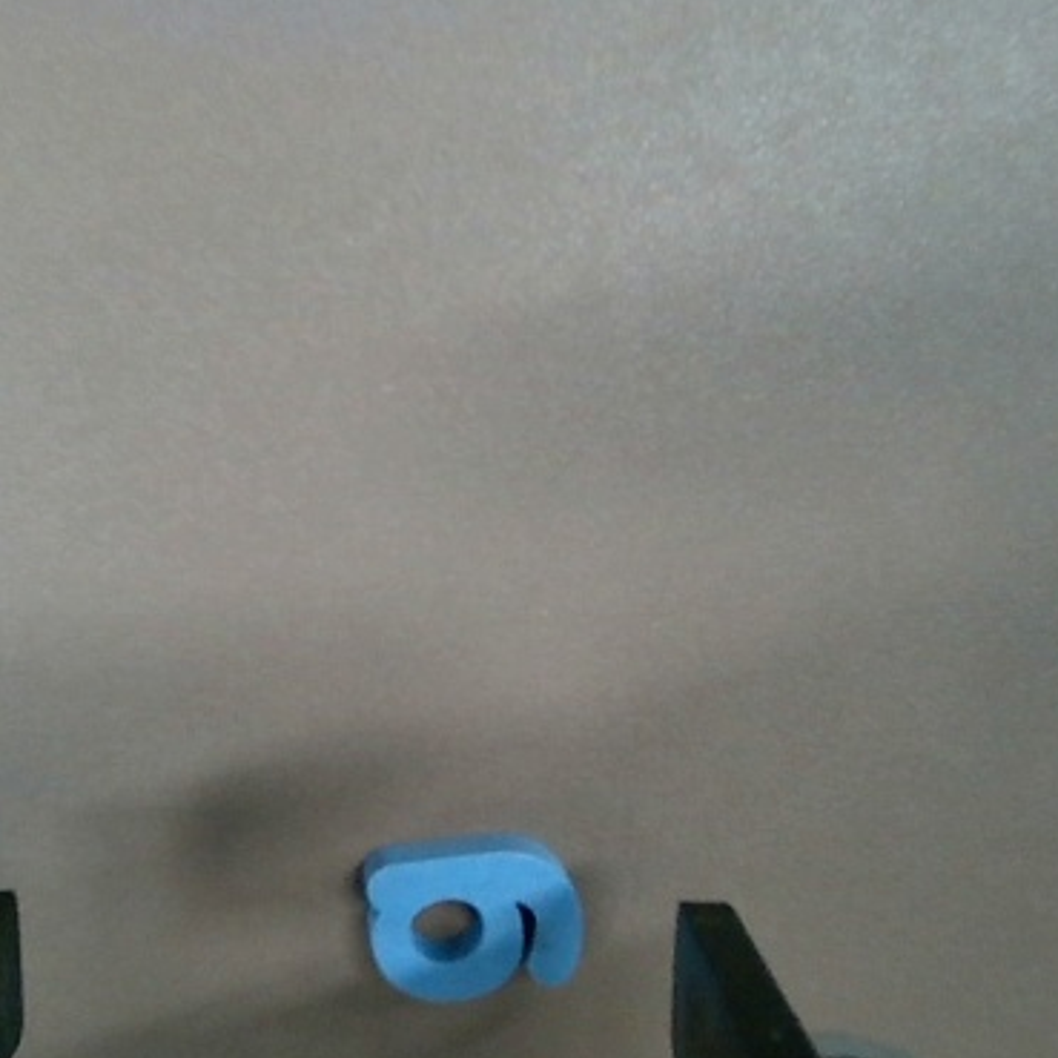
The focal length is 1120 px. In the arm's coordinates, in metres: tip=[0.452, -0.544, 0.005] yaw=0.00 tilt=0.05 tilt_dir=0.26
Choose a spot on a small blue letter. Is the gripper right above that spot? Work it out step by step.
Small blue letter: pixel (514, 881)
Where the gripper would land: (350, 915)
Gap right in the image ≈ 0.026 m
Gap up in the image ≈ 0.007 m
Image right, in the arm's axes = (cos(yaw), sin(yaw)) = (cos(0.00), sin(0.00)) = (1.000, 0.000)
Image up, in the arm's axes = (-sin(yaw), cos(yaw)) = (0.000, 1.000)
Move = gap right · image right + gap up · image up = 0.026 · (1.000, 0.000) + 0.007 · (0.000, 1.000) = (0.026, 0.007) m
Target = tip + move = (0.452, -0.544) + (0.026, 0.007) = (0.478, -0.537) m
Distance to move = √(0.026² + 0.007²) = 0.027 m
Lined up (within 0.02 m)? 0.027 ≥ 0.02, so no
